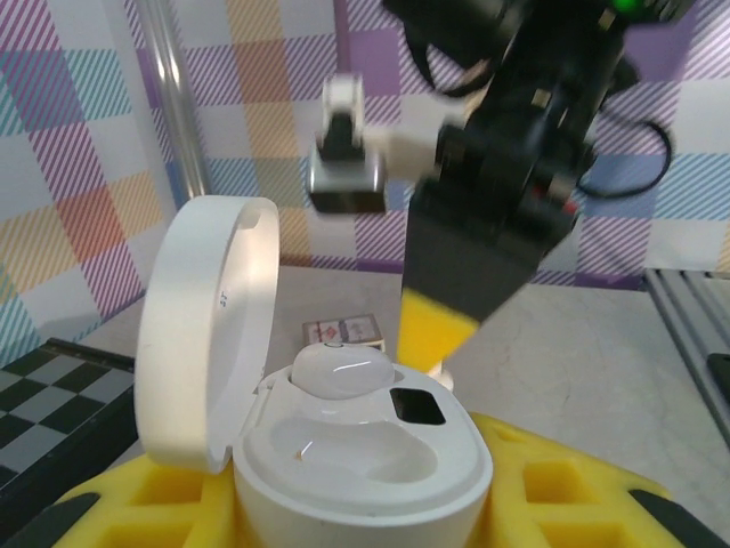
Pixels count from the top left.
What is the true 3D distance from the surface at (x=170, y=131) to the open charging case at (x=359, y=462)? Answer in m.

0.811 m

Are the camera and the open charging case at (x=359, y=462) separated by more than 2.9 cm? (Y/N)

Y

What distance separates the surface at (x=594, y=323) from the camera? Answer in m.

0.528 m

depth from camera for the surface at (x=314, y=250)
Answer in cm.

81.1 cm

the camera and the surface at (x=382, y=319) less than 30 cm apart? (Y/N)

N

